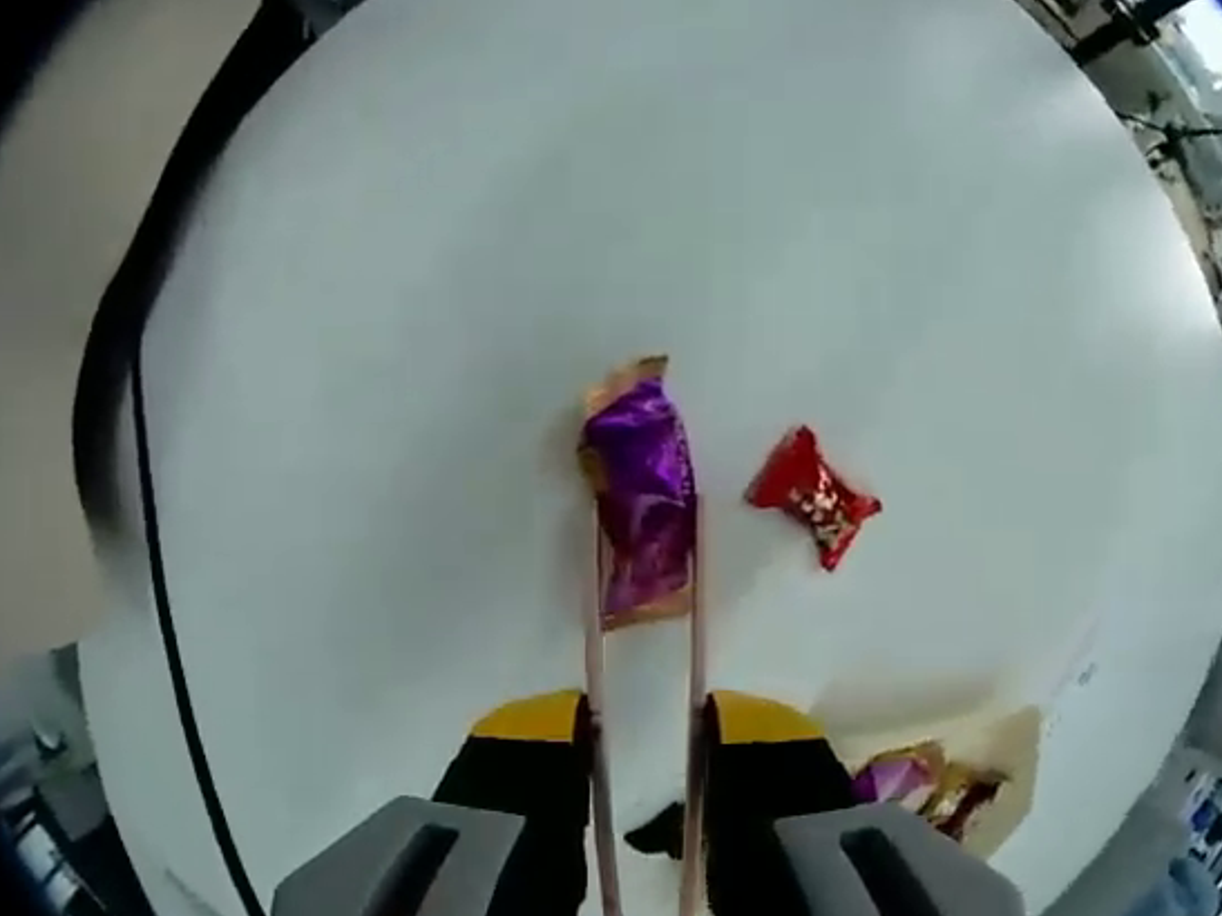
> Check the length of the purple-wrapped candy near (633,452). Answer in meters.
Approx. 0.077 m
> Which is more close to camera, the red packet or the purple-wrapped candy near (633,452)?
The purple-wrapped candy
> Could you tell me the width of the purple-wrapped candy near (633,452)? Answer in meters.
Approx. 0.026 m
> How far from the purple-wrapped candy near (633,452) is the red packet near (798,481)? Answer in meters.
Approx. 0.058 m
